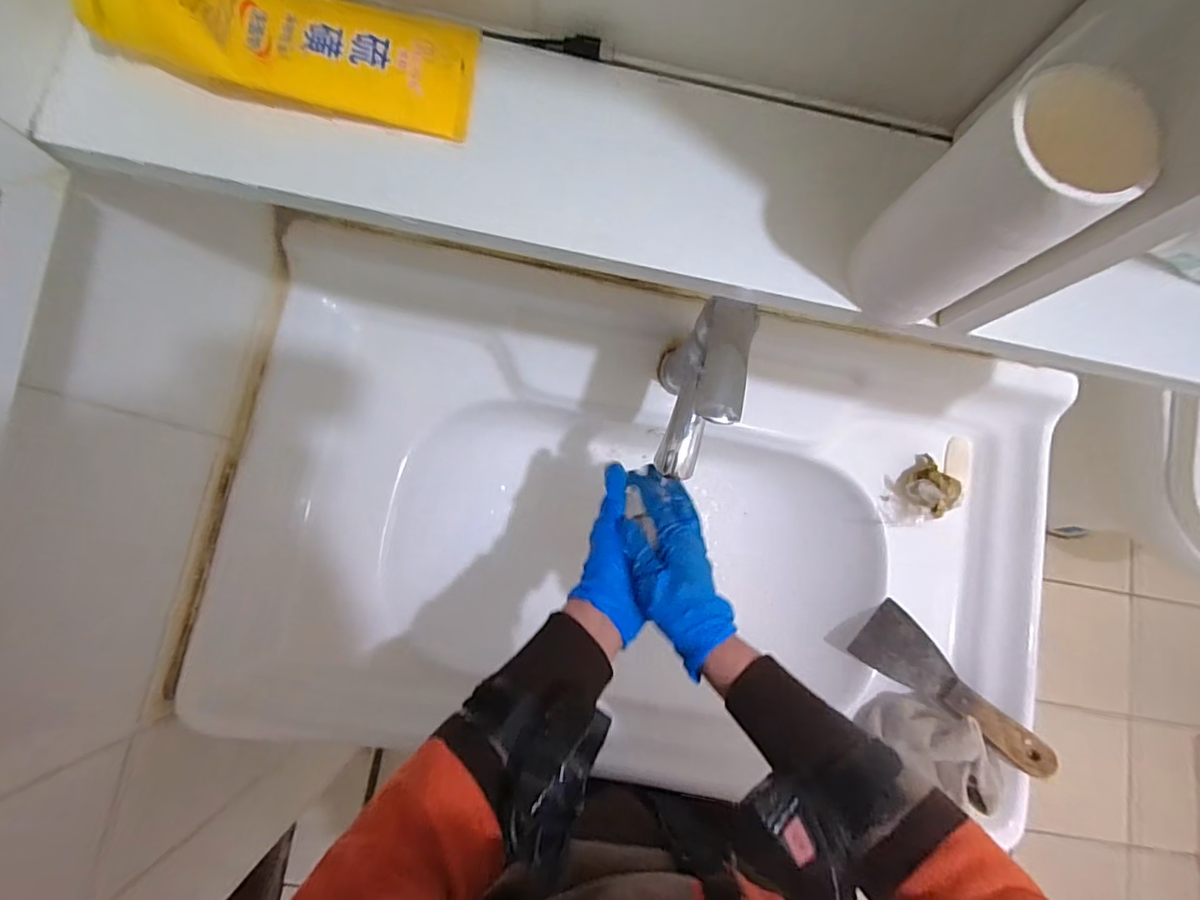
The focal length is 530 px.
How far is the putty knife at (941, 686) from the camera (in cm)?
53.8
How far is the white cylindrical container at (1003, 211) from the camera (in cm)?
20.6
